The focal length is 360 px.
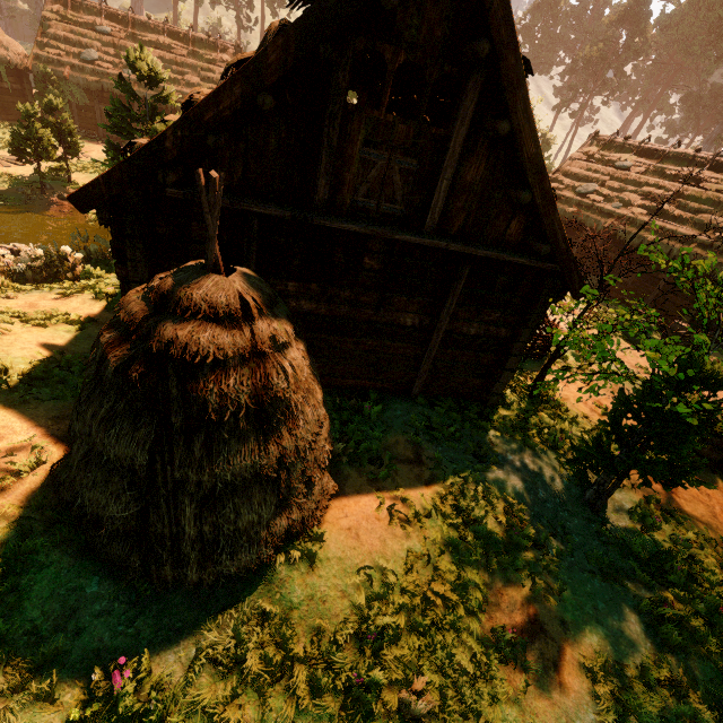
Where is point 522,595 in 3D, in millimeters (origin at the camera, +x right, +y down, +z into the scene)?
(2441, 3554, 5480)

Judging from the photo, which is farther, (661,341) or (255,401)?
(661,341)

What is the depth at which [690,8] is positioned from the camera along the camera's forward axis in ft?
150

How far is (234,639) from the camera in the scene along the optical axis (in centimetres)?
400

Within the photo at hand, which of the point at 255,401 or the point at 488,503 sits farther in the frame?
the point at 488,503

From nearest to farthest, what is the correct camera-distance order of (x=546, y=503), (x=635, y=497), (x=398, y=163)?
(x=398, y=163) < (x=546, y=503) < (x=635, y=497)

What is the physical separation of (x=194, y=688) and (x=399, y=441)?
15.5ft

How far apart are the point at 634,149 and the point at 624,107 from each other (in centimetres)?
6186

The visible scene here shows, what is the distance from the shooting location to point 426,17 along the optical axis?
514 cm

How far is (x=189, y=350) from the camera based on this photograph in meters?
3.33

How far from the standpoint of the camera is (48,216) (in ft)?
54.2

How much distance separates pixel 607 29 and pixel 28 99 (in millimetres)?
65275

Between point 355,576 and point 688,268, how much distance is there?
2215 centimetres

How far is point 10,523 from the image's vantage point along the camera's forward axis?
4.07 m

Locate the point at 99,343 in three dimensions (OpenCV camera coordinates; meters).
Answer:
(-2.67, -0.18, 3.70)

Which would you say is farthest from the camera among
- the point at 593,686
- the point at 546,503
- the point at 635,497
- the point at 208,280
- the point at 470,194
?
the point at 635,497

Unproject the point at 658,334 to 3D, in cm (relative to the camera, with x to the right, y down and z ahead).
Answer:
(1293, -116, 1577)

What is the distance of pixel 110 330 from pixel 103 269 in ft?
34.7

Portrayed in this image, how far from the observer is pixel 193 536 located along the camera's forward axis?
12.5 feet

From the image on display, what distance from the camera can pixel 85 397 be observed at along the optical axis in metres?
3.81

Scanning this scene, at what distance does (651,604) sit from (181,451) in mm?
7305

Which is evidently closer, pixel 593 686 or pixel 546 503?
pixel 593 686

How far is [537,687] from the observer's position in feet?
15.0
